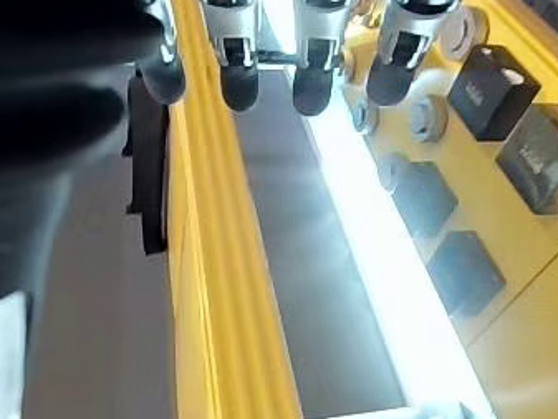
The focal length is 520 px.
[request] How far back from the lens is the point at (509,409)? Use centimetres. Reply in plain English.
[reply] The depth at the point at (509,409) is 80.8 centimetres.
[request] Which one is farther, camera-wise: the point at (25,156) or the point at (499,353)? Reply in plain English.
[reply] In terms of distance to the camera, between the point at (25,156) and the point at (499,353) the larger belongs to the point at (499,353).
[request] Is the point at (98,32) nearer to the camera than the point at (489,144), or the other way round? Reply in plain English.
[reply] From the camera's viewpoint, the closer of the point at (489,144) and the point at (98,32) is the point at (98,32).
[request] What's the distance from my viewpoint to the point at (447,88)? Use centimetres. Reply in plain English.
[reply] Seen from the camera, the point at (447,88) lies at a depth of 86.6 centimetres.
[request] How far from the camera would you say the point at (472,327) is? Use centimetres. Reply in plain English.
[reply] From the lens, the point at (472,327) is about 85.0 centimetres away.
